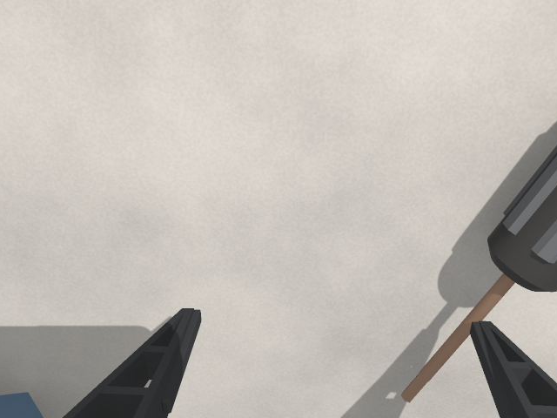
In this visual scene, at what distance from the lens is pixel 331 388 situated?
0.169 m

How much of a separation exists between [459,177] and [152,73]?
81 mm

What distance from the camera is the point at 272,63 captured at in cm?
12.0

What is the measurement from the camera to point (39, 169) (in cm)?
13.8

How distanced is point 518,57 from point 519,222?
3.8 centimetres

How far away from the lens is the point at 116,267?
0.151m

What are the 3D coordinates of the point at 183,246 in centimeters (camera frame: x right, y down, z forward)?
(-2.7, 1.1, 14.6)

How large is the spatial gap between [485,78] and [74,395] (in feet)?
0.531

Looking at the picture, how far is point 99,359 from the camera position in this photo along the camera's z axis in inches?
6.64

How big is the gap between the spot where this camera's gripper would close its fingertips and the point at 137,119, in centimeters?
7.3

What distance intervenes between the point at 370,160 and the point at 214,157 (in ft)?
0.131

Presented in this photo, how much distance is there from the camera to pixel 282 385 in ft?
0.555

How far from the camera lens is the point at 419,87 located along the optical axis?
0.394 ft

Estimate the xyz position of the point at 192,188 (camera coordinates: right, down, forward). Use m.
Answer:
(-0.023, -0.005, 0.137)

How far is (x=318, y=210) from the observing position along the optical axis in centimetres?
13.7

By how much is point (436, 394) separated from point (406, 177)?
0.265 feet

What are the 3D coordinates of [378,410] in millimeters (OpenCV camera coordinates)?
(34, 69, 172)

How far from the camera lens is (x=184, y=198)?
0.455 feet

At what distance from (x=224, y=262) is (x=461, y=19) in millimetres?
88
